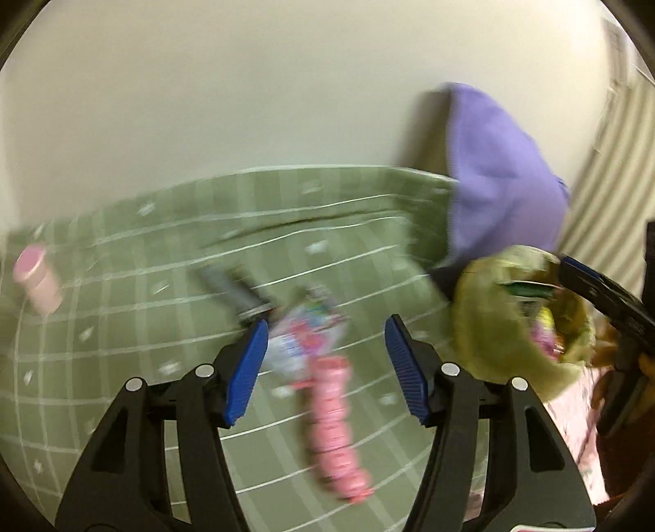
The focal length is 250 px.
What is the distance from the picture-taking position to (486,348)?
23.5 centimetres

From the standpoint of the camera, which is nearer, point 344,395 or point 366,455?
point 366,455

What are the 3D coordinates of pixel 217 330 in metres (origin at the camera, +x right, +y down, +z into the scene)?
(-0.104, 0.067, 0.227)

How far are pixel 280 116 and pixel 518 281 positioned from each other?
323 mm

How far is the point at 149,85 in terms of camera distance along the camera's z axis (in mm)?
148

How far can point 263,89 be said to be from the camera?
0.206m

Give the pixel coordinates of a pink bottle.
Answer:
(37,278)

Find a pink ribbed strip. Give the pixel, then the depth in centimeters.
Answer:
[334, 421], 17.3 centimeters

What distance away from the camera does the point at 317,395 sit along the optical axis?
187 millimetres

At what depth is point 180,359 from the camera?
0.191 m

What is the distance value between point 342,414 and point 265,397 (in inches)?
2.71

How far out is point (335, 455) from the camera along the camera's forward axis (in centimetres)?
15.2

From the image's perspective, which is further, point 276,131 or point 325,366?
point 276,131

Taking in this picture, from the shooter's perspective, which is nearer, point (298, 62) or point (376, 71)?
point (298, 62)

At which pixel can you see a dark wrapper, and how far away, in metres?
(237,290), 0.264 metres

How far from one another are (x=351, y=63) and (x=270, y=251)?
23.9cm

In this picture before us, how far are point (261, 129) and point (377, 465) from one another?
35.1 cm

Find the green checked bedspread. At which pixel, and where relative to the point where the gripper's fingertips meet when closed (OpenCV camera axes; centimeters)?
[122,327], offset (-19.9, 3.1, 5.4)

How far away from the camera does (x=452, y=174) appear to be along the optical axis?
0.992 feet

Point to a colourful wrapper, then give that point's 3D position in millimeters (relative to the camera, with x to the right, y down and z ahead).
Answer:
(305, 339), at (-17, 73, 229)

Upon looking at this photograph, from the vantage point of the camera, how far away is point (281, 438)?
0.171 m

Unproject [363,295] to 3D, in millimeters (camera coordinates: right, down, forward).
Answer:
(47, 40, 294)
